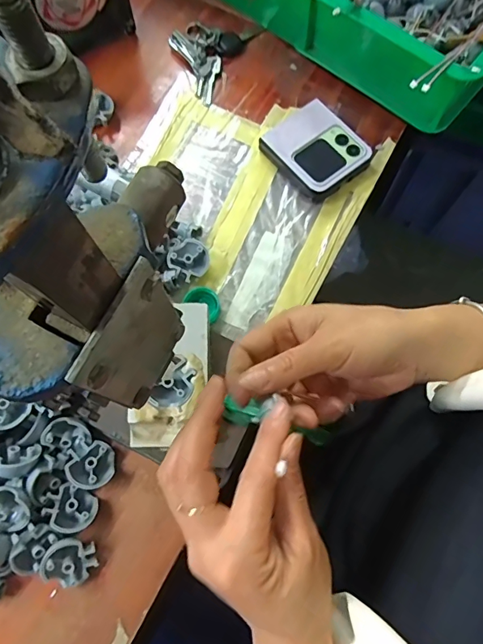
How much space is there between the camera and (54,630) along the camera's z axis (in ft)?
1.089

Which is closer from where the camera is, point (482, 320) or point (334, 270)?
point (482, 320)

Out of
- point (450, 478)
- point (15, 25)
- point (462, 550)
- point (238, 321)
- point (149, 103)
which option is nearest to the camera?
point (15, 25)

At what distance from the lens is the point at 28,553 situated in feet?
1.076

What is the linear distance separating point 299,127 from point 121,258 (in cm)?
34.2

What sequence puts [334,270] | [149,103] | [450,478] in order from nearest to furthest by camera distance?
[450,478] < [149,103] < [334,270]

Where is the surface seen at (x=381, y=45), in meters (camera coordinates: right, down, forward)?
(0.127, -0.252, 0.403)

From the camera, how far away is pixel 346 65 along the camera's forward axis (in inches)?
17.66

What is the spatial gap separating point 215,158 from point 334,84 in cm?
15.7

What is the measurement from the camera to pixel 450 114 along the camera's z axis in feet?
1.384

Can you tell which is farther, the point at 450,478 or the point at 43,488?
the point at 43,488

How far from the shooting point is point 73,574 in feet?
1.088

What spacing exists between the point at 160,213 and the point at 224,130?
0.945 ft

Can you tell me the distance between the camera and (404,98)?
0.428 metres

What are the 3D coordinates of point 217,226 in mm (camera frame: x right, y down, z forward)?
(-23, -92, 427)

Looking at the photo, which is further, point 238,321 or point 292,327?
point 238,321

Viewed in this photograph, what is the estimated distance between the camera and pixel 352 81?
0.459 meters

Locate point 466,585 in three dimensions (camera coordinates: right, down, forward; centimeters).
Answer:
(11.2, 13.1, 22.0)

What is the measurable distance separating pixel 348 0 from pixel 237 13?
175 millimetres

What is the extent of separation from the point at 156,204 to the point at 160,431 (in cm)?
18.1

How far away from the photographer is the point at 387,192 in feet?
3.569

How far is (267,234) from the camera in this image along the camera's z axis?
42.3 cm

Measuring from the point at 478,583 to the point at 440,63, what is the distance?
1.267 ft
